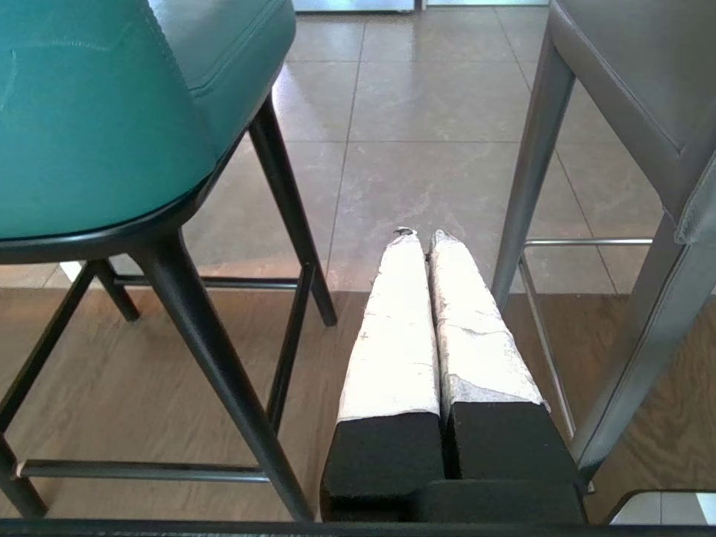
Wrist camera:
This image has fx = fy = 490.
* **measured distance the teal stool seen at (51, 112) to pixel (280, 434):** 669 millimeters.
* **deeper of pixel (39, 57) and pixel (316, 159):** Pixel (316, 159).
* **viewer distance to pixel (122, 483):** 770 millimeters.
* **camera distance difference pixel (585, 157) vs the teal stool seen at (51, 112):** 1077 millimeters.
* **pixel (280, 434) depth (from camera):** 816 millimeters.
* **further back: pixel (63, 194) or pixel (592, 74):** Pixel (592, 74).
